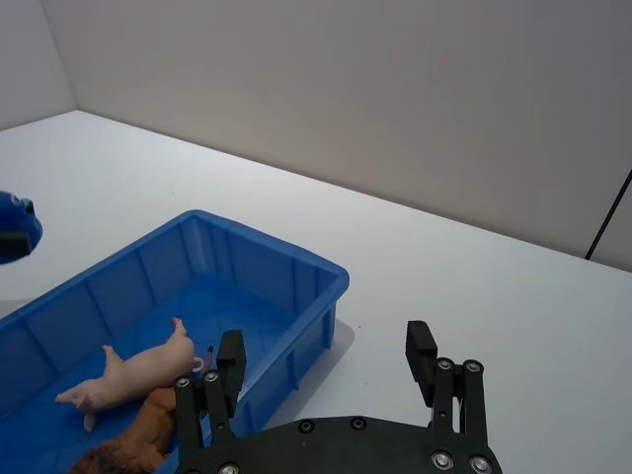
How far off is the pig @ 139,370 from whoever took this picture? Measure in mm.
273 millimetres
